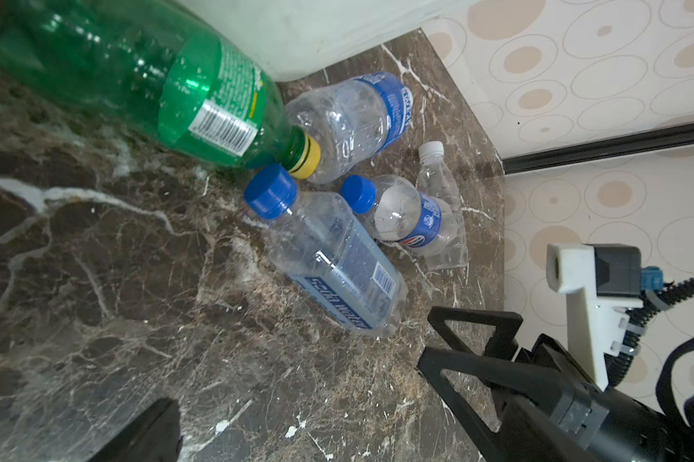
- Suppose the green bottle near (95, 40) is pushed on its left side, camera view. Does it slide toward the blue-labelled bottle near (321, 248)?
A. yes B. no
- A
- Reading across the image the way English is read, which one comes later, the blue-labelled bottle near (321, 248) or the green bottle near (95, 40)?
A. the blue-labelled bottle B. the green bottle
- A
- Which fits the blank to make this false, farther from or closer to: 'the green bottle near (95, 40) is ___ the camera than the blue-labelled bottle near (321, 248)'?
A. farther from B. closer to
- A
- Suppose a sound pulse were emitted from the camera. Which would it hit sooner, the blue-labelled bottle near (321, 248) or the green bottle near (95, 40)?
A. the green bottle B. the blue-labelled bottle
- A
